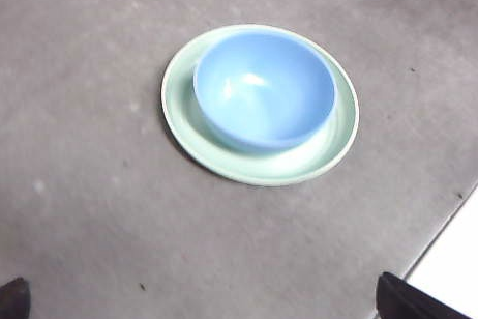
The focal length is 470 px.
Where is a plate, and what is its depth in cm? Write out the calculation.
Location: (308, 160)
Endpoints: (162, 105), (357, 105)
Apparent size = 357 - 162 = 195 px
Real size ≈ 20.4 cm
Distance = focal length × real size / apparent size = 470 × 20.4 / 195 = 49.2 cm
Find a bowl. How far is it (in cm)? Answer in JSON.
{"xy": [263, 84], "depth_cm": 49.7}
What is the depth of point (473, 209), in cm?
46.4
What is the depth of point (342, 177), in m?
0.47
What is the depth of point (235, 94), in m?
0.49
